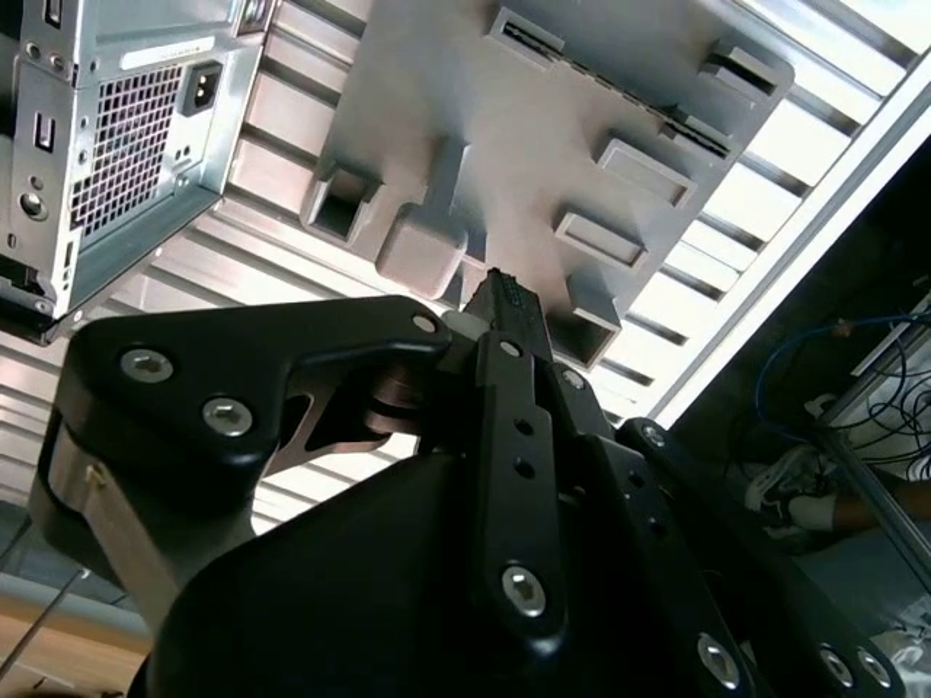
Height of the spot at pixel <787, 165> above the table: 0mm.
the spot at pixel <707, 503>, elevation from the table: 271mm.
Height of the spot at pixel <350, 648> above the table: 315mm.
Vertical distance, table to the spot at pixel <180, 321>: 273mm.
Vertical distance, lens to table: 348mm.
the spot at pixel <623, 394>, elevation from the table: 0mm.
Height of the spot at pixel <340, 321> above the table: 257mm.
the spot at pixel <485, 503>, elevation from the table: 294mm.
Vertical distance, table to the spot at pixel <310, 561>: 305mm.
